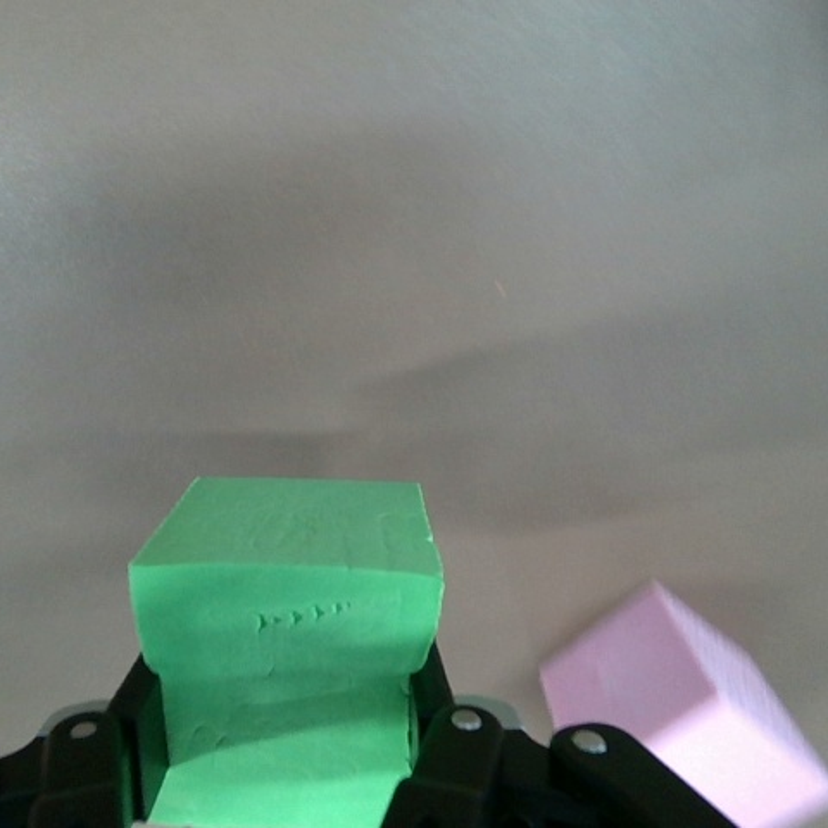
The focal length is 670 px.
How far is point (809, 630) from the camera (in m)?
0.27
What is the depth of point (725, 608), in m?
0.27
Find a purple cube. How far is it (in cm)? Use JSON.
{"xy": [654, 673], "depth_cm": 23.8}
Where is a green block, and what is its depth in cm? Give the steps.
Pixel: (287, 595)
Edge pixels: (144, 652), (425, 652)
Span in the image = 425 − 144 = 281 px
Real span ≈ 5.6 cm
Depth = focal length × real span ÷ span in the image = 670 × 5.6 ÷ 281 = 13.4 cm
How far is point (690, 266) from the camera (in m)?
0.21
